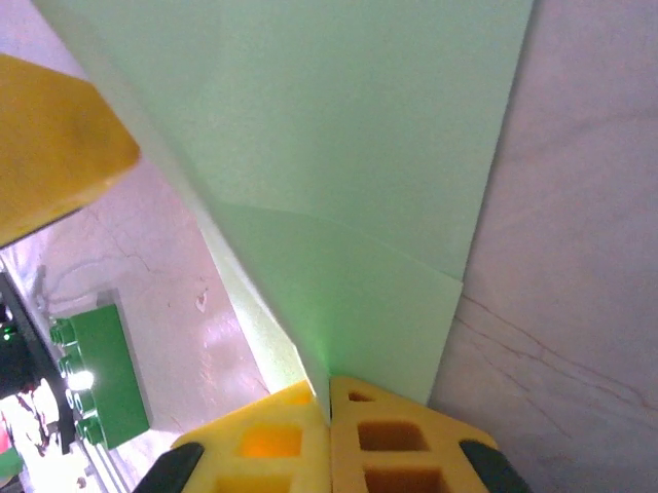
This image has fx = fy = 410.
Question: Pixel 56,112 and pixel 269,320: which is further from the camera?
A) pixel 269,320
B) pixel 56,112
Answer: A

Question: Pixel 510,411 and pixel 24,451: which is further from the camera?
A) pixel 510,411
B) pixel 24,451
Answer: B

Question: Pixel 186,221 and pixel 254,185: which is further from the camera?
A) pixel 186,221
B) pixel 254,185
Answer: A

